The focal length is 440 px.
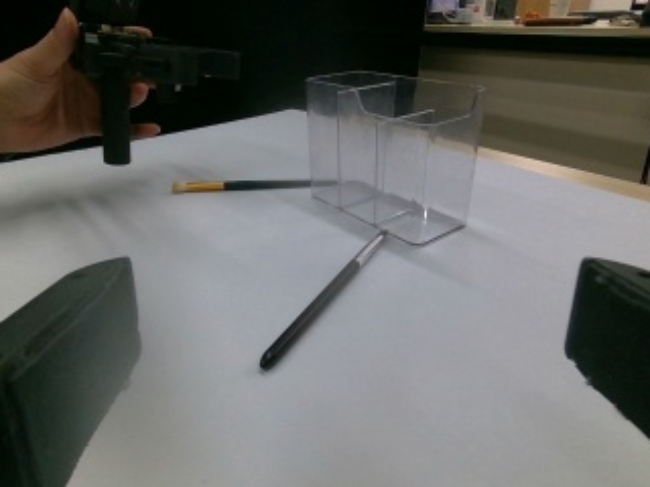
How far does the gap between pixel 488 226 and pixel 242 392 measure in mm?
223

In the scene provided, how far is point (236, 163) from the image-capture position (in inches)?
18.90

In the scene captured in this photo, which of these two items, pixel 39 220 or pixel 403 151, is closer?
pixel 403 151

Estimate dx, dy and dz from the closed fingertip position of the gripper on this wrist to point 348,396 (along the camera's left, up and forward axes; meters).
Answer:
(-0.005, -0.061, 0.081)

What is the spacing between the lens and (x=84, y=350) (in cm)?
6.7

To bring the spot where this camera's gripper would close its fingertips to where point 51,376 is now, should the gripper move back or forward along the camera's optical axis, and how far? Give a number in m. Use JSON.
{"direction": "back", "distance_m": 0.054}

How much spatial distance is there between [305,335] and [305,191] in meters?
0.196

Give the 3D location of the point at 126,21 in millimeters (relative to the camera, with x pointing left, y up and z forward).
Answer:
(165, 185, 360)

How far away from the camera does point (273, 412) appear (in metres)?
0.186

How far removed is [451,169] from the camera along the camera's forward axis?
295 millimetres

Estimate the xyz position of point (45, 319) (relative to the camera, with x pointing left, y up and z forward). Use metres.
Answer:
(0.040, -0.011, 0.062)

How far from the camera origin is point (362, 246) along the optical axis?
0.311m

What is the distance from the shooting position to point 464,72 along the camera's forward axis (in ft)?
5.099

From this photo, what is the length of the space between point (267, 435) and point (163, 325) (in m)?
0.096

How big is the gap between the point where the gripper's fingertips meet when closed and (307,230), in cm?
22.2

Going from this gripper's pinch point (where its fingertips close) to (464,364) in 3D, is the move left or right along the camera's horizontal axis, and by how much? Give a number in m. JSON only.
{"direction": "right", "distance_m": 0.060}

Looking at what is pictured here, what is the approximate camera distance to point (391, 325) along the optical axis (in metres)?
0.235

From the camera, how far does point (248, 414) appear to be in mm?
186

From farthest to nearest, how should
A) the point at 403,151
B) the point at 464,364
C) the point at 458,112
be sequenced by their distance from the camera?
the point at 458,112 > the point at 403,151 > the point at 464,364

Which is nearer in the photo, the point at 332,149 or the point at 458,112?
the point at 458,112

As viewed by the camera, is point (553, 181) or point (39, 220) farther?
point (553, 181)

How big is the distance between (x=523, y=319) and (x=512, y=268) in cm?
5.2

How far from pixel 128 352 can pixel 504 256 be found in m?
0.261

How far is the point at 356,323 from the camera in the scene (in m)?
0.237

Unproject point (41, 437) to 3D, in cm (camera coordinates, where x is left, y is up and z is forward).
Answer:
(3.8, -2.6, 5.7)

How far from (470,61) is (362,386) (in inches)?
62.04

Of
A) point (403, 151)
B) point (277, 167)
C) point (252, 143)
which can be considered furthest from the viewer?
point (252, 143)
